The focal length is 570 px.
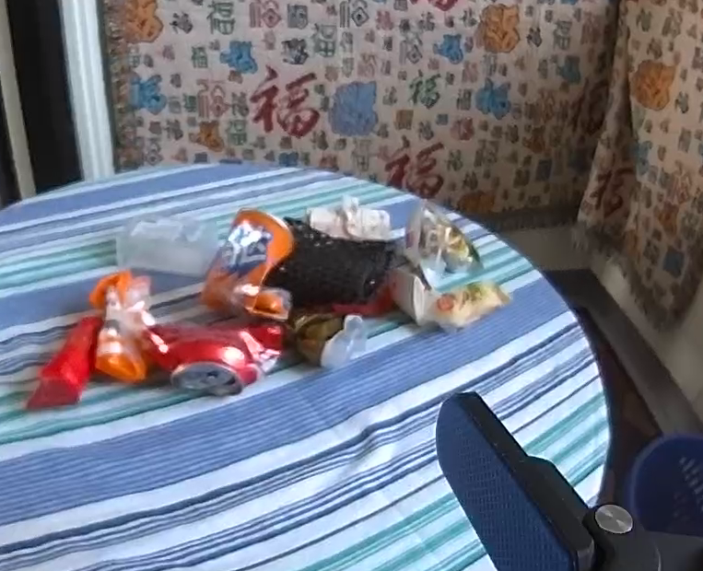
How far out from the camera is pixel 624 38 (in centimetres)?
92.7

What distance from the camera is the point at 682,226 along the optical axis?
0.904 metres

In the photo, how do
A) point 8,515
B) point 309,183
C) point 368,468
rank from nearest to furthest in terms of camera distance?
point 8,515 < point 368,468 < point 309,183

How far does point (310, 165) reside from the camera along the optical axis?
0.969 metres

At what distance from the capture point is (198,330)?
0.377 m

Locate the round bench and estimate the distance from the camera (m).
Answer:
[219, 509], 0.311 m

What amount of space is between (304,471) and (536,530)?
284 mm

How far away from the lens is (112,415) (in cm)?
34.9

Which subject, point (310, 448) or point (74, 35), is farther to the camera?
point (74, 35)

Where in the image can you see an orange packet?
[247,261]

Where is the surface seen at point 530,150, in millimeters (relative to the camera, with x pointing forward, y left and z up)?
(1071, -364, 252)

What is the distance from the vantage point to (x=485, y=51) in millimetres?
927

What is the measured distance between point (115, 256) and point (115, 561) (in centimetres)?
31.6

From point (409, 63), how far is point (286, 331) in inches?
25.29

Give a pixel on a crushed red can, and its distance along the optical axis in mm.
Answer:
[215,362], 365 mm

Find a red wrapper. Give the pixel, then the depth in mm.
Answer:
[67, 367], 344 mm

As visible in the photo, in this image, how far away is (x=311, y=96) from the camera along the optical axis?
898 mm

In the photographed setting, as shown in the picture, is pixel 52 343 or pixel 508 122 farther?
pixel 508 122

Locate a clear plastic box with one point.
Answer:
(164, 244)

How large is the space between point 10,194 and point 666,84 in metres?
1.166

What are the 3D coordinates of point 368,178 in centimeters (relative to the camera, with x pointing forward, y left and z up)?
(101.0, -3.3, 18.9)

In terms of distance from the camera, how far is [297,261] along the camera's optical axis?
420 mm
